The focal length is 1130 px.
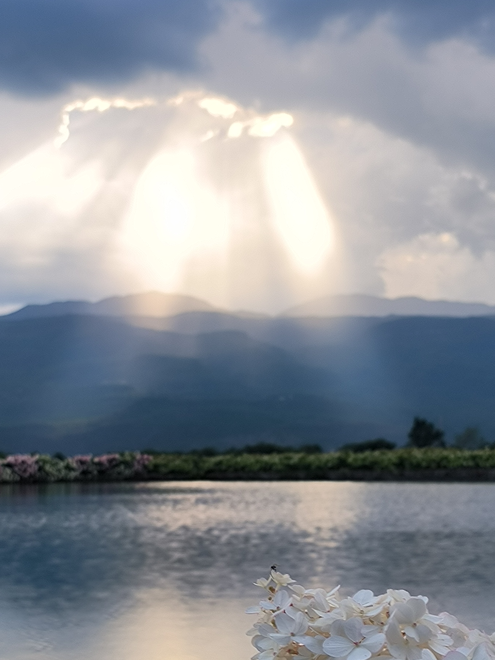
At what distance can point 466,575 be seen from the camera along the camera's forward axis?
25.7 feet

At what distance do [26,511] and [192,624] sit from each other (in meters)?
8.83

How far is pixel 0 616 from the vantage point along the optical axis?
20.8ft

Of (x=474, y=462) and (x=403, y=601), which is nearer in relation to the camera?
(x=403, y=601)

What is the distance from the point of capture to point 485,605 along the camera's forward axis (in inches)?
258

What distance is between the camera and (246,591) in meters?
7.29

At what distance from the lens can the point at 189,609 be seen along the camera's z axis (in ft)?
21.7

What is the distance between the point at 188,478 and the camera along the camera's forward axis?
2370 centimetres

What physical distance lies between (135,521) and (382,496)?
542cm

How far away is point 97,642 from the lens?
5555mm

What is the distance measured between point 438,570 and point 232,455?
1664 cm

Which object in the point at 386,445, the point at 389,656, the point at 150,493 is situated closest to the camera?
the point at 389,656

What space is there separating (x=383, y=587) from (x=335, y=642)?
6.46 meters

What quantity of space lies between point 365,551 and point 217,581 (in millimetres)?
1934

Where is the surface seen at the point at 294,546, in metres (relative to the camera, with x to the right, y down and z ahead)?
(0.42, 1.91, 9.86)

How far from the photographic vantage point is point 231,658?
522cm

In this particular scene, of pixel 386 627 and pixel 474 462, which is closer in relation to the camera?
pixel 386 627

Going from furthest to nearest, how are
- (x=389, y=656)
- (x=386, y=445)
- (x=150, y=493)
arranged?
(x=386, y=445) → (x=150, y=493) → (x=389, y=656)

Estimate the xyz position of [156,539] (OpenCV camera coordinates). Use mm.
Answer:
(-879, 2038, 10807)

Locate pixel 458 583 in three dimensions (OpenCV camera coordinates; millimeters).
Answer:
(1400, 1688, 7411)

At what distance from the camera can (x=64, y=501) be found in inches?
649

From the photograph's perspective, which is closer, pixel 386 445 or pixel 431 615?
pixel 431 615

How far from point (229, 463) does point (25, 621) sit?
57.6 ft
